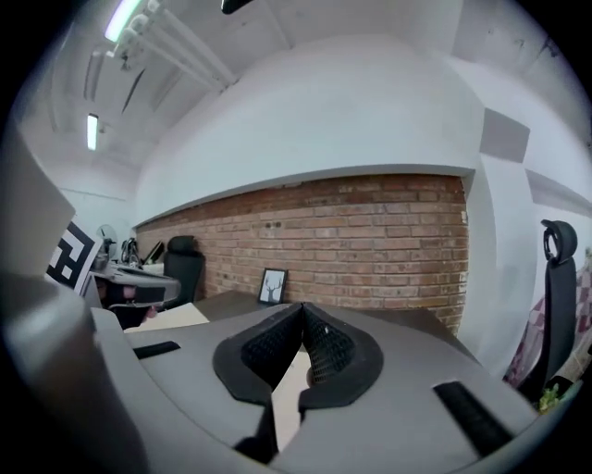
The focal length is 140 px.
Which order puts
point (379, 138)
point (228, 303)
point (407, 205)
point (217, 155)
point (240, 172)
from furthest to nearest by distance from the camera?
point (217, 155) → point (240, 172) → point (228, 303) → point (407, 205) → point (379, 138)

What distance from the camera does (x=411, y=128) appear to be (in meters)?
0.446

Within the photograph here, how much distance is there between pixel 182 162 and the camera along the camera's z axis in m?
1.098

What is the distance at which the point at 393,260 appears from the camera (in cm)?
59.1

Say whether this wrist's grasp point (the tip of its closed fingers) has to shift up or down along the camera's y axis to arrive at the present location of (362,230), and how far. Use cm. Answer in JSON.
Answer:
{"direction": "up", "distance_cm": 8.4}

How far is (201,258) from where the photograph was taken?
1010 mm

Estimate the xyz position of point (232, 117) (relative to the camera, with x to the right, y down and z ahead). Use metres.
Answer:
(-0.569, -0.969, 0.854)

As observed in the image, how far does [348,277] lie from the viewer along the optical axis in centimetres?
66.1

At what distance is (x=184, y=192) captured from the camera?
40.09 inches

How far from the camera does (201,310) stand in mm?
549

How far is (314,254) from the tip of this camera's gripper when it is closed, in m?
0.625

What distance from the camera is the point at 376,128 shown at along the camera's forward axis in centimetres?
50.2

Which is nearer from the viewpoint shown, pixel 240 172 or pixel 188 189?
pixel 240 172

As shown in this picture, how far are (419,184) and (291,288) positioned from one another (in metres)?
0.875

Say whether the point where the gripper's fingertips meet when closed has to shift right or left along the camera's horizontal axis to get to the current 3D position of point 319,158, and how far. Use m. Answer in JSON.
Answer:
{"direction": "right", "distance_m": 0.085}

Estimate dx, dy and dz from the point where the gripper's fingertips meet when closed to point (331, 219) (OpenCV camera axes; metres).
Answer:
(0.155, -0.138, 0.598)

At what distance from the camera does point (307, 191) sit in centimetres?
75.6

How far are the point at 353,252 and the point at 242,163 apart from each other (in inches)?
32.23

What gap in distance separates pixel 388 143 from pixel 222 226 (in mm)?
1151

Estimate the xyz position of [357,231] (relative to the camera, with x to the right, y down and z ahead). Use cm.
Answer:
(26.9, -2.2, 65.9)

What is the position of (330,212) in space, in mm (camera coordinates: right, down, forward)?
(145, -125, 709)

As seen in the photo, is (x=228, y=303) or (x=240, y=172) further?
(x=240, y=172)

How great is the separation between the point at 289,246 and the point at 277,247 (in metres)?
0.078

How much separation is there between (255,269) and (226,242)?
13.23 inches

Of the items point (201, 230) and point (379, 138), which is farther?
point (201, 230)

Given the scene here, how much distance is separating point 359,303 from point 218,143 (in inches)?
56.63

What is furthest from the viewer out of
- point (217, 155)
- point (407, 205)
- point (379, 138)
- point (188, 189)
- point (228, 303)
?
point (188, 189)
